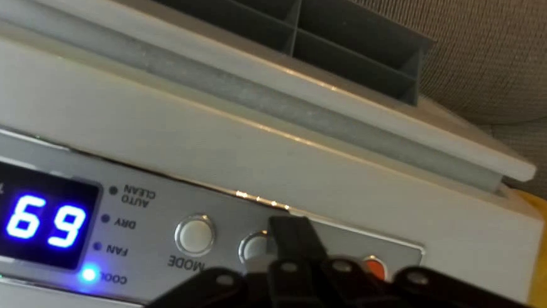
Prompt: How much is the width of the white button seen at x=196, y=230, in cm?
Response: 1.4 cm.

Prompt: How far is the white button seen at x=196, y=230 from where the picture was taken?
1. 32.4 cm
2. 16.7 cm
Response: 2

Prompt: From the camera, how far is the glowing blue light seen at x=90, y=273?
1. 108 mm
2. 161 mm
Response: 2

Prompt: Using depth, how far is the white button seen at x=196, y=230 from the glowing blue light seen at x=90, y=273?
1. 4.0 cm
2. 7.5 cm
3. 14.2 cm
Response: 1

